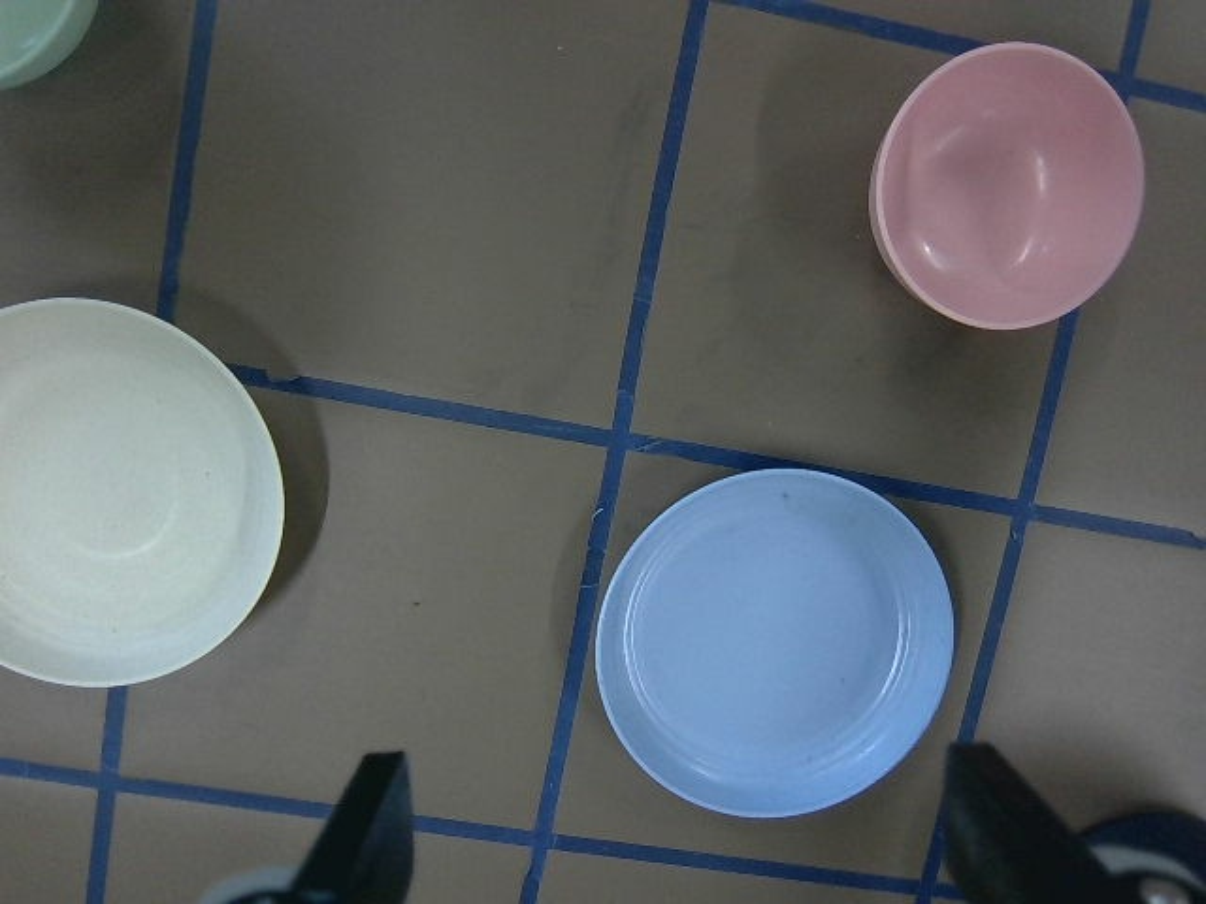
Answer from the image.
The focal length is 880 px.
Does the periwinkle blue plate at column 773, row 641 measure wider than 9 centimeters across? Answer in JSON.
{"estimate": true}
What's the z-distance of the cream-white plate at column 132, row 490 from the camera? Answer in centimetres. Answer in JSON.
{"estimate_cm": 46.6}
Estimate depth: the periwinkle blue plate at column 773, row 641. Answer in centimetres. Answer in JSON.
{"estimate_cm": 50.7}
